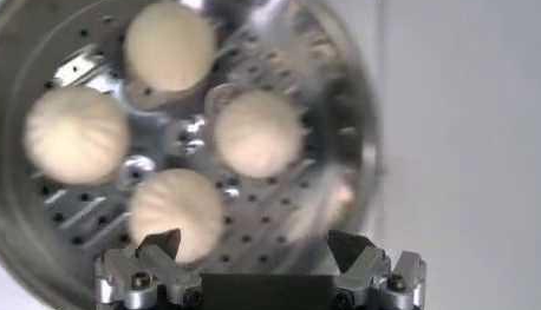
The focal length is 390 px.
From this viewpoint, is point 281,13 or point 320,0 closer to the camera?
point 320,0

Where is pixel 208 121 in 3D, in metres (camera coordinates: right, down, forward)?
(-0.057, -0.030, 0.347)

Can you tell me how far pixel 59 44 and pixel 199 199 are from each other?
0.181 meters

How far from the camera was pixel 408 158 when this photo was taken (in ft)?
1.918

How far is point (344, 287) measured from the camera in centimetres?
15.3

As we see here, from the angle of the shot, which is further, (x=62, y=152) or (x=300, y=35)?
(x=300, y=35)

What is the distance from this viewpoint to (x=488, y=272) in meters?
0.596

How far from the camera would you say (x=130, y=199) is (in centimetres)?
31.7

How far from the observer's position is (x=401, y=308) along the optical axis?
149 mm

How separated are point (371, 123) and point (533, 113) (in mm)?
499

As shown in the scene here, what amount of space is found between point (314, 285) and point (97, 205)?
218 millimetres

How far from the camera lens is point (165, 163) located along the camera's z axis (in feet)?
1.086

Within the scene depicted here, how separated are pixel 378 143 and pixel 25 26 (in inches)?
11.12

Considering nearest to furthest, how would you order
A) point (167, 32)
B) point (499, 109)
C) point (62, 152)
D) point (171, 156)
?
point (62, 152), point (167, 32), point (171, 156), point (499, 109)

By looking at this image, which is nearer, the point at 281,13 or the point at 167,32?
the point at 167,32

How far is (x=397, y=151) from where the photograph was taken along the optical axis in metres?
0.580

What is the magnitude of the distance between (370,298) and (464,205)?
511mm

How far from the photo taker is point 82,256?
0.976ft

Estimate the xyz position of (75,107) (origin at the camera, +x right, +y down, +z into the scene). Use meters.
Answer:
(-0.143, -0.034, 0.269)

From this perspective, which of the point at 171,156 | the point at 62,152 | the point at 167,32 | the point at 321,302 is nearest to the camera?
the point at 321,302

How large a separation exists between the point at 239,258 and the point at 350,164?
0.126m

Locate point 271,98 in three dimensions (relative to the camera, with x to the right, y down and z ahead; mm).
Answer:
(0, -48, 327)

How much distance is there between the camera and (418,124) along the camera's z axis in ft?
1.975
